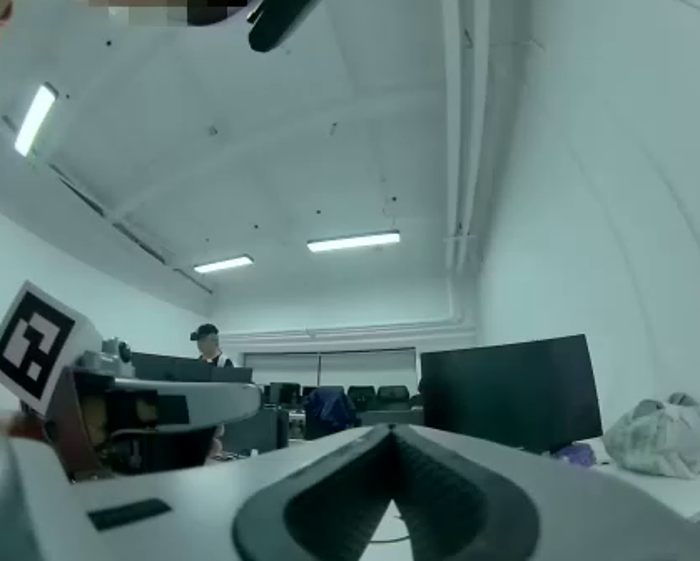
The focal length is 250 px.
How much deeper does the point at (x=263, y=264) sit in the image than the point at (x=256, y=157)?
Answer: Roughly 2.08 m.
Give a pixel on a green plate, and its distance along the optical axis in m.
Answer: I can't find the green plate in this picture.
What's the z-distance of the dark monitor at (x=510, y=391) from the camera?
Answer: 0.68 m or so.
